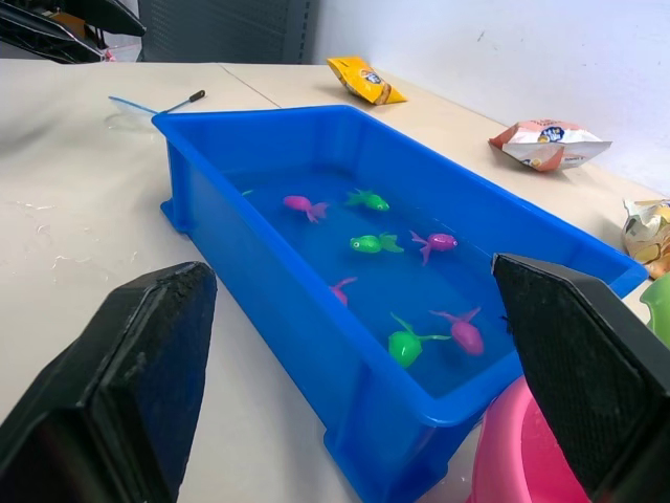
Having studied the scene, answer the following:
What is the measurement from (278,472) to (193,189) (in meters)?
0.179

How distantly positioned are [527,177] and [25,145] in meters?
0.572

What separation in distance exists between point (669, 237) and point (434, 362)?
0.969 ft

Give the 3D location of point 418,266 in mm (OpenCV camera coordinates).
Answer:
(62, 14, 307)

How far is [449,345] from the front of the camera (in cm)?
24.5

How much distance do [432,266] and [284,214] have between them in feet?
0.410

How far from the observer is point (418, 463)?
0.161m

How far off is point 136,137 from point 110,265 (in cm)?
20.6

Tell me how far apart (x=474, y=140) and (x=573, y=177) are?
14.9cm

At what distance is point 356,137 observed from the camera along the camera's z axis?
0.387m

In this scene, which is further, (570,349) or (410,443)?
(410,443)

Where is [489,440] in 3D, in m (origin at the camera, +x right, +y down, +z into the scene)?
(0.053, 0.065, 0.138)

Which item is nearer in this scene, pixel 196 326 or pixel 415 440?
pixel 196 326

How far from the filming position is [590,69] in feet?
2.124

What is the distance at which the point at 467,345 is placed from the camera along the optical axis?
0.799 feet

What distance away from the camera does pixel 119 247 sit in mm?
288

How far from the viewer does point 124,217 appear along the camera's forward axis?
0.316 m

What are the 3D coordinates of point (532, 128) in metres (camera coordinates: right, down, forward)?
(0.257, -0.157, 0.531)

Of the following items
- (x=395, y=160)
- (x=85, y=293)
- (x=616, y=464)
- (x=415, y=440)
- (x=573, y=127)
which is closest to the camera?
(x=616, y=464)

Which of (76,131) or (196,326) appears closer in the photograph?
(196,326)

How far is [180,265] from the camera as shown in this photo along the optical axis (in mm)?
88

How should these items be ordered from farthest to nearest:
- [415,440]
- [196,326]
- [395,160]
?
1. [395,160]
2. [415,440]
3. [196,326]

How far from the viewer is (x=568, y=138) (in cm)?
51.5
